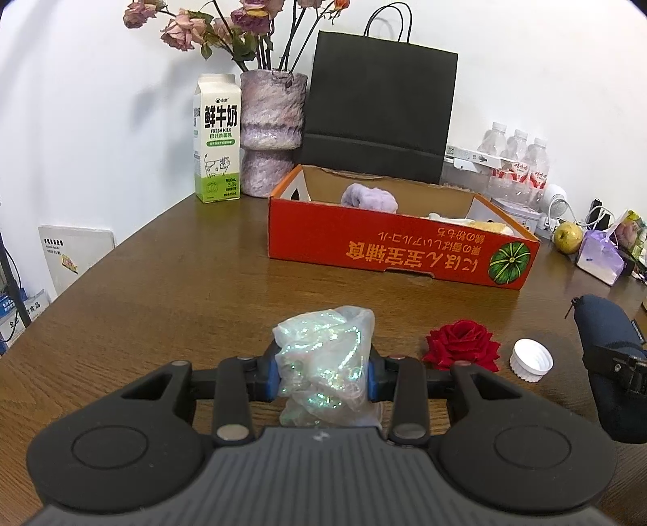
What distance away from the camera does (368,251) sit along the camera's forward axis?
12.74 inches

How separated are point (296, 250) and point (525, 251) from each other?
275 millimetres

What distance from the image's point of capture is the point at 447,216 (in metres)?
0.522

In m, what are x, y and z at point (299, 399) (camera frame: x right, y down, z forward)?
(-0.009, 0.050, 0.110)

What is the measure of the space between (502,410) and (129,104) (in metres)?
0.858

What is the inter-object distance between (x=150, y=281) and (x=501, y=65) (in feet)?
2.544

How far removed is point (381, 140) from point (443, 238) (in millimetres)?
267

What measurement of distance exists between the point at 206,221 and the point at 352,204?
0.215 meters

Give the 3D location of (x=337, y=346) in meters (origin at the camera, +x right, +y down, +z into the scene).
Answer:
(0.006, 0.030, 0.116)

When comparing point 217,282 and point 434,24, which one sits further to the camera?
point 434,24

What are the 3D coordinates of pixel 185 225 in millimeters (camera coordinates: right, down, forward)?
(-201, -65, 407)

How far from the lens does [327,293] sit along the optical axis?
0.291 metres

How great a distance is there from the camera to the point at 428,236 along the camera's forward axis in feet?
1.011

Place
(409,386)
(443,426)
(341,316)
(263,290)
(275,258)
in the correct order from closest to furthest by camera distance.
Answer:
(409,386) → (341,316) → (443,426) → (263,290) → (275,258)

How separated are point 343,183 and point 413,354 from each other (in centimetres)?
36.2

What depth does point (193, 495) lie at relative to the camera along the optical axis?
3.8 centimetres

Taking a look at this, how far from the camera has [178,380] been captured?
0.261 feet

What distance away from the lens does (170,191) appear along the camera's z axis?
67.0cm

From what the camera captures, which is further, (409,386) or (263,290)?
(263,290)

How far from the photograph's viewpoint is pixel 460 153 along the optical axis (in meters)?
0.498

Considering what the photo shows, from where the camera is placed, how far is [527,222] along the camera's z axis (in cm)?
51.4

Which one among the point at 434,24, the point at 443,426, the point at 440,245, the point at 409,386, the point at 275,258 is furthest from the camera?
the point at 434,24
